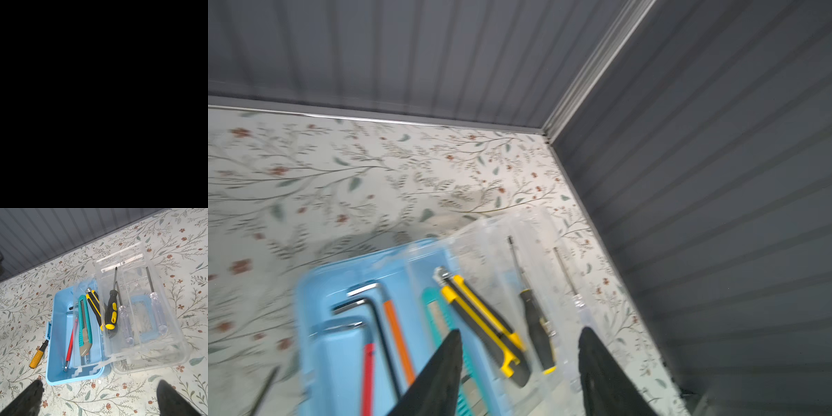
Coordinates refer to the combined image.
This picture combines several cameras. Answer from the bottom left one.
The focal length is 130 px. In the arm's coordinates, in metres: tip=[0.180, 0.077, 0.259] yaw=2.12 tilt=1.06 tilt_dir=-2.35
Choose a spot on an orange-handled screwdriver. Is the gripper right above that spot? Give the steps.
Orange-handled screwdriver: at (37, 356)
Where the gripper would land: (144, 393)
Gap right in the image ≈ -0.319 m
Gap up in the image ≈ 0.106 m
Image right, in the arm's axes = (cos(yaw), sin(yaw)) = (cos(2.12), sin(2.12)) = (-0.522, 0.853)
Image up, in the arm's axes = (-sin(yaw), cos(yaw)) = (-0.853, -0.522)
Move = gap right · image right + gap up · image up = -0.319 · (-0.522, 0.853) + 0.106 · (-0.853, -0.522) = (0.076, -0.327) m
Goal = tip + move = (0.180, 0.077) + (0.076, -0.327) = (0.256, -0.250) m
Distance to move = √(0.076² + (-0.327)²) = 0.336 m
Lined up (within 0.02 m)? 0.336 ≥ 0.02, so no
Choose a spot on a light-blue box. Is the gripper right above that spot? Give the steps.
Light-blue box: at (60, 327)
Where the gripper would land: (144, 393)
Gap right in the image ≈ -0.230 m
Gap up in the image ≈ 0.180 m
Image right, in the arm's axes = (cos(yaw), sin(yaw)) = (cos(2.12), sin(2.12)) = (-0.522, 0.853)
Image up, in the arm's axes = (-sin(yaw), cos(yaw)) = (-0.853, -0.522)
Move = gap right · image right + gap up · image up = -0.230 · (-0.522, 0.853) + 0.180 · (-0.853, -0.522) = (-0.033, -0.290) m
Goal = tip + move = (0.180, 0.077) + (-0.033, -0.290) = (0.147, -0.213) m
Distance to move = √((-0.033)² + (-0.290)²) = 0.292 m
Lined up (within 0.02 m)? 0.292 ≥ 0.02, so no
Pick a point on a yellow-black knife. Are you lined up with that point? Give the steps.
Yellow-black knife: at (94, 305)
Where the gripper would land: (144, 393)
Gap right in the image ≈ -0.081 m
Gap up in the image ≈ 0.183 m
Image right, in the arm's axes = (cos(yaw), sin(yaw)) = (cos(2.12), sin(2.12)) = (-0.522, 0.853)
Image up, in the arm's axes = (-sin(yaw), cos(yaw)) = (-0.853, -0.522)
Move = gap right · image right + gap up · image up = -0.081 · (-0.522, 0.853) + 0.183 · (-0.853, -0.522) = (-0.114, -0.165) m
Goal = tip + move = (0.180, 0.077) + (-0.114, -0.165) = (0.066, -0.088) m
Distance to move = √((-0.114)² + (-0.165)²) = 0.201 m
Lined up (within 0.02 m)? 0.201 ≥ 0.02, so no
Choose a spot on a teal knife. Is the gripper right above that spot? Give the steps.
Teal knife: at (83, 319)
Where the gripper would land: (144, 393)
Gap right in the image ≈ -0.113 m
Gap up in the image ≈ 0.157 m
Image right, in the arm's axes = (cos(yaw), sin(yaw)) = (cos(2.12), sin(2.12)) = (-0.522, 0.853)
Image up, in the arm's axes = (-sin(yaw), cos(yaw)) = (-0.853, -0.522)
Move = gap right · image right + gap up · image up = -0.113 · (-0.522, 0.853) + 0.157 · (-0.853, -0.522) = (-0.075, -0.178) m
Goal = tip + move = (0.180, 0.077) + (-0.075, -0.178) = (0.105, -0.101) m
Distance to move = √((-0.075)² + (-0.178)²) = 0.193 m
Lined up (within 0.02 m)? 0.193 ≥ 0.02, so no
